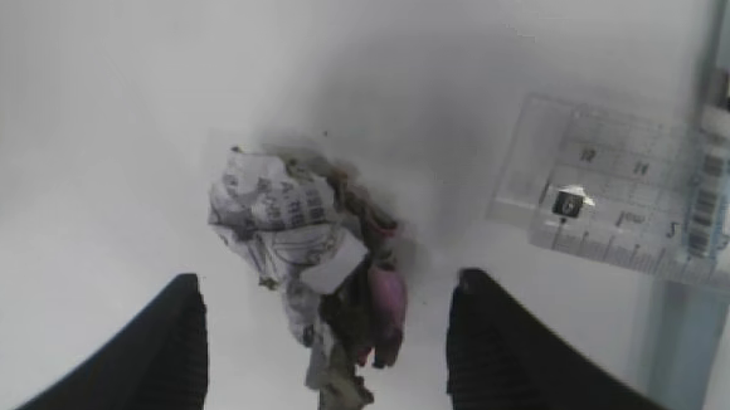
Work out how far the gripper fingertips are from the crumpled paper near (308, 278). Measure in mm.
around 5 millimeters
